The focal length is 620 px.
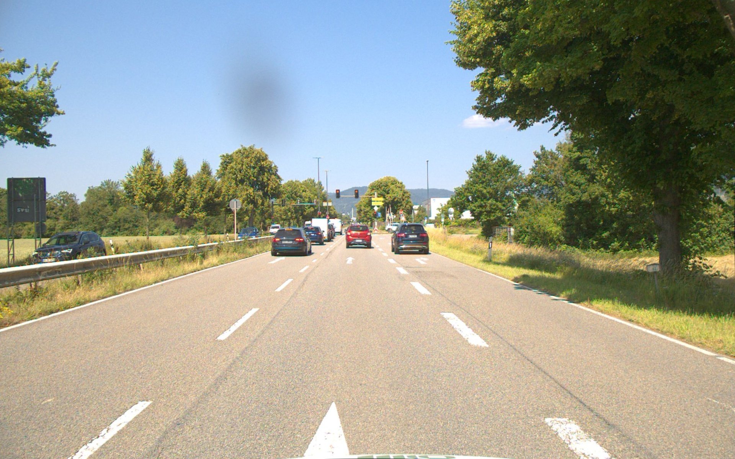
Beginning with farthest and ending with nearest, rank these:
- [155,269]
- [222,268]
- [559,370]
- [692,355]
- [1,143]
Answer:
[1,143] → [222,268] → [155,269] → [692,355] → [559,370]

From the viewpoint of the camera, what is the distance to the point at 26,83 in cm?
2971

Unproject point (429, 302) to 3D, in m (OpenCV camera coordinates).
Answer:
(1.12, 1.46, 12.36)

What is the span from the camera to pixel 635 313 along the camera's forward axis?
1030 cm

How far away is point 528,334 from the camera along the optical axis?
8777 mm

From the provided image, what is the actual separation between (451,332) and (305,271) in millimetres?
11881

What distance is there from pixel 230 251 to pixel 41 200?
513 inches

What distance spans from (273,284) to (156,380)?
9854 millimetres

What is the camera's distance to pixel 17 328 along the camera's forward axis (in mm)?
9188

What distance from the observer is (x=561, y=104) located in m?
19.0

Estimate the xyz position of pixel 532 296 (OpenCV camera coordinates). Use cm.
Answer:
(350, 148, 1362)

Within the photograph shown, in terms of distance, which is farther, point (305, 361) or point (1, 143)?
point (1, 143)

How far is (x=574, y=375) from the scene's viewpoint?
21.1ft

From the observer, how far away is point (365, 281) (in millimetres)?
16882

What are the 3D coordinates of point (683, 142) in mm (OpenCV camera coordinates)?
(8642, -2226, 17250)

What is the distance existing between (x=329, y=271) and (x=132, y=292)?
7.58 m

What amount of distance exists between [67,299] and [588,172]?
37.9 metres

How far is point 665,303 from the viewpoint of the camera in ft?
38.3

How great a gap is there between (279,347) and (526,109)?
1317 centimetres

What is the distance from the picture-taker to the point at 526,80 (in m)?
11.7

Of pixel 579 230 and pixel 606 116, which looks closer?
pixel 606 116

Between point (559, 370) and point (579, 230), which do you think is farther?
point (579, 230)

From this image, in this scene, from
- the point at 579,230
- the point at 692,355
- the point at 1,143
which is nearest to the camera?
the point at 692,355
